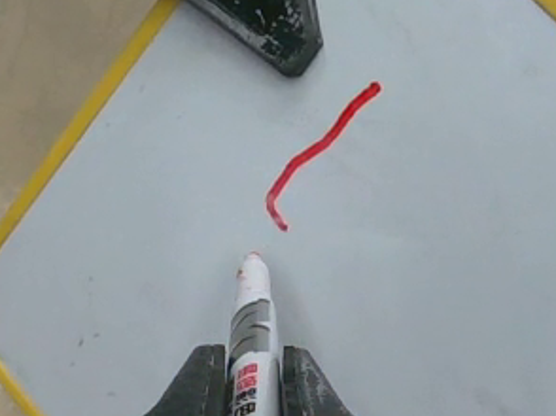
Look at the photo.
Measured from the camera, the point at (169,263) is 8.6 inches away.
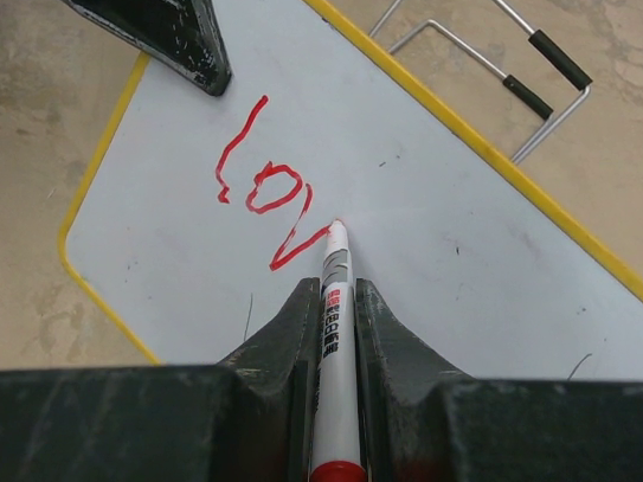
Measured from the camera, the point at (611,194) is 15.3 inches away.
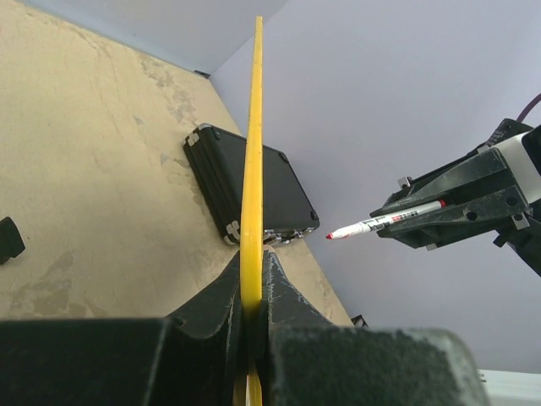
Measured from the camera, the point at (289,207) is 25.6 inches away.
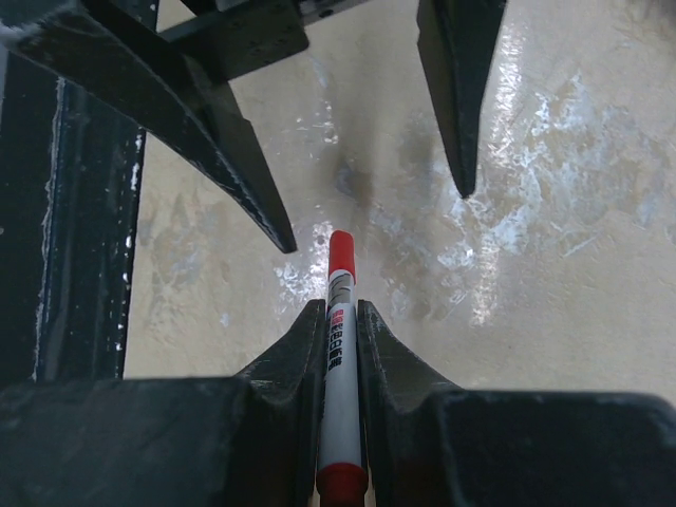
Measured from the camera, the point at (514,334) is 9.2 inches away.
